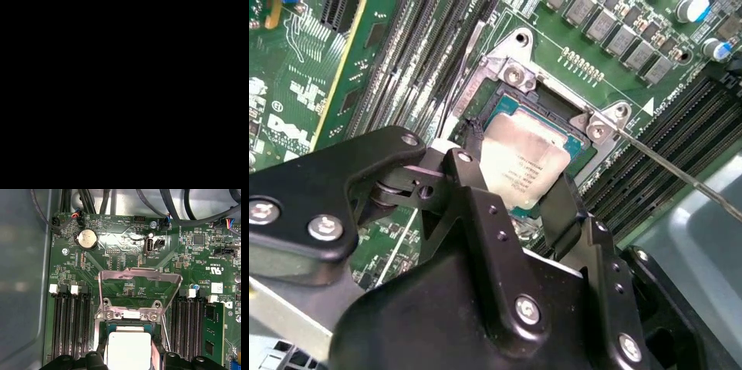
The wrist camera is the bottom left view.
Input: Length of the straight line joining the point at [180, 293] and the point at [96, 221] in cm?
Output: 11.7
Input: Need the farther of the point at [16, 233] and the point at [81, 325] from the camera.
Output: point at [81, 325]
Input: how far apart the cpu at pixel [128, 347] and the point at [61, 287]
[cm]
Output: 8.7
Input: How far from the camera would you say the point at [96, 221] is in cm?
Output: 16.5
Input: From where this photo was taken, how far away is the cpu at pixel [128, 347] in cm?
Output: 14.5
